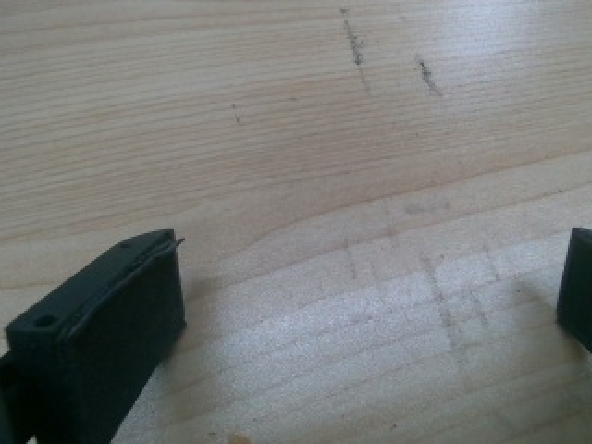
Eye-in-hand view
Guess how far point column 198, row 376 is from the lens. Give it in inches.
About 3.9 in
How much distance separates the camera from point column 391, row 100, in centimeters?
About 12.9 cm
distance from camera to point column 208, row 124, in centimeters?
About 13.0 cm
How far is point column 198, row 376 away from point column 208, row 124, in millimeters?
About 75 mm
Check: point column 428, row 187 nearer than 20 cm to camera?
Yes
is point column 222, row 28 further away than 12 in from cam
No
